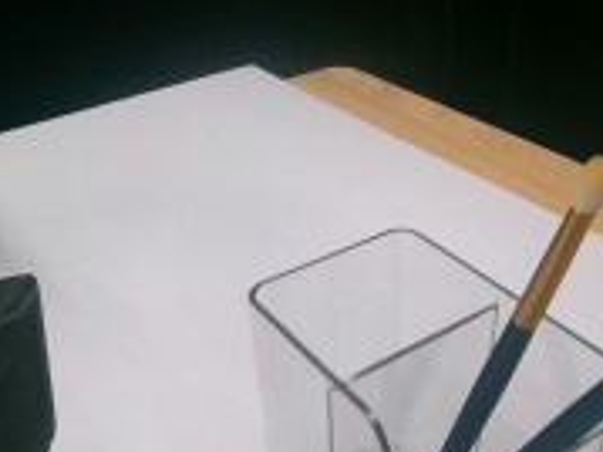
Of the spot at pixel (247, 116) and the spot at pixel (405, 281), which sits deeper in the scene? spot at pixel (247, 116)
In the actual world, the spot at pixel (32, 160) is how far from the spot at pixel (581, 79) (m)? Digits only. 1.424
How far off is the spot at pixel (577, 45) from the spot at pixel (139, 382) (m)? Digits only. 1.540
Guess how far the spot at pixel (581, 79) is from the lens. Report lengths in m. Digits only. 1.652
Is the spot at pixel (139, 382) located more distant from the camera compared to the spot at pixel (32, 160)? Nope.
closer to camera: the spot at pixel (5, 96) or the spot at pixel (577, 45)? spot at pixel (5, 96)
